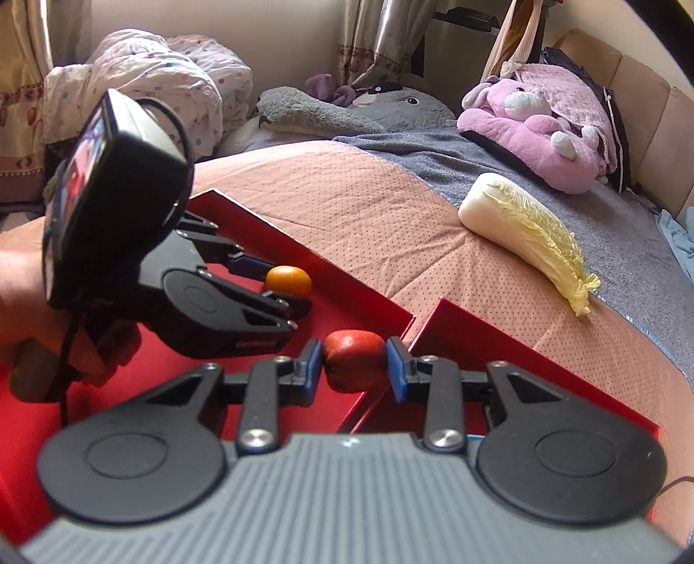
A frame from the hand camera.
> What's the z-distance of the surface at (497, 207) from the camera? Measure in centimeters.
36.1 centimeters
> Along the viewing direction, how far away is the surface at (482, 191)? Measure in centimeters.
37.1 centimeters
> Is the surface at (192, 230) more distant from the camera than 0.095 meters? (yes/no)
Yes
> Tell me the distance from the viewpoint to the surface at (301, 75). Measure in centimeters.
117.8 centimeters
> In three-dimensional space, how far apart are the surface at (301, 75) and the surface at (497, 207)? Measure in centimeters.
116.9 centimeters
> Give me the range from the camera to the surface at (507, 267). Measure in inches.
14.0 inches
